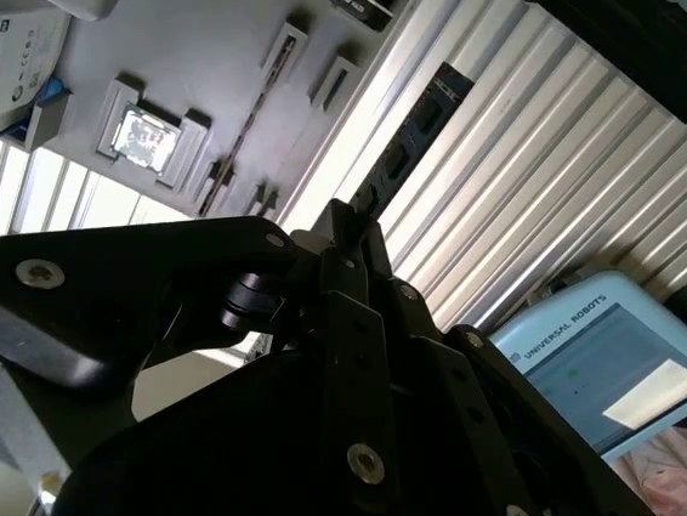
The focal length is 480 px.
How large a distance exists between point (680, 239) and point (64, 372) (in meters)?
0.46

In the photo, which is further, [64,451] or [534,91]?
[534,91]

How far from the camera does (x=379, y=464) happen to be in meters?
0.06

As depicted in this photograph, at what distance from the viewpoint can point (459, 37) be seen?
30.4 cm

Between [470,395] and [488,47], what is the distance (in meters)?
0.28

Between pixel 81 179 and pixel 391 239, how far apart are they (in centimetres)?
23.6

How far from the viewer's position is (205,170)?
0.33 meters

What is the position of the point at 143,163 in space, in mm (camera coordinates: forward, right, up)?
(317, -135, 64)

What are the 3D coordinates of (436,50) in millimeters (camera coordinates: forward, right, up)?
(307, 60, 133)

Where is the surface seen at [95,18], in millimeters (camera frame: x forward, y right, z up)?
(165, -88, 85)

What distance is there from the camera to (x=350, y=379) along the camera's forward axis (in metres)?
0.08

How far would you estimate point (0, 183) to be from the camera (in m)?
0.34

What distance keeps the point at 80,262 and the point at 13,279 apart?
0.01m

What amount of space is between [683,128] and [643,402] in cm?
25.6

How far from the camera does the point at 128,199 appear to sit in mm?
350

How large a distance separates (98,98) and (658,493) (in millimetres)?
898

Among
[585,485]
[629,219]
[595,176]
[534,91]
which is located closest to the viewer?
[585,485]

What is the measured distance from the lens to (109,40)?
0.939 ft

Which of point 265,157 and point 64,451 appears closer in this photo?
point 64,451

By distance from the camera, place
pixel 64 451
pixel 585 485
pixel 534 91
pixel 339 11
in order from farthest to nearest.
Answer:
pixel 534 91, pixel 339 11, pixel 585 485, pixel 64 451

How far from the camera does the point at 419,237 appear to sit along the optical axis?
382mm

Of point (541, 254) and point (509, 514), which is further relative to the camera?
point (541, 254)

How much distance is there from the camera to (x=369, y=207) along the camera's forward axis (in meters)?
0.15
